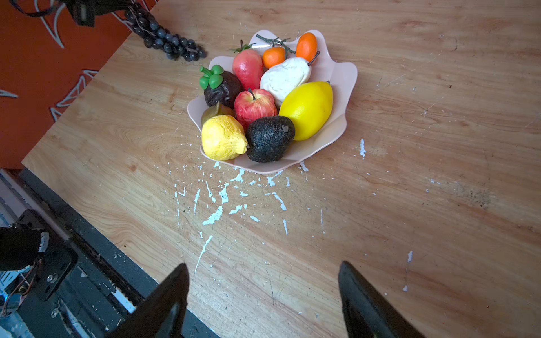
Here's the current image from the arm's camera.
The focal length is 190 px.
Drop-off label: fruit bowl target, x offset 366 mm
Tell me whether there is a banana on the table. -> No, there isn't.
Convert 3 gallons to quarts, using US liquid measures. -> 3 US gallons is 12 quarts.
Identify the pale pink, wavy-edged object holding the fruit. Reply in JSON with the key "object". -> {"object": "bowl"}
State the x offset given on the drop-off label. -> The x offset on the label is 366 mm.
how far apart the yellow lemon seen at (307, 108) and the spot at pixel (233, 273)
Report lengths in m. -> 0.231m
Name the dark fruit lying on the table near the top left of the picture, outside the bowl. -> It is a bunch of dark grapes.
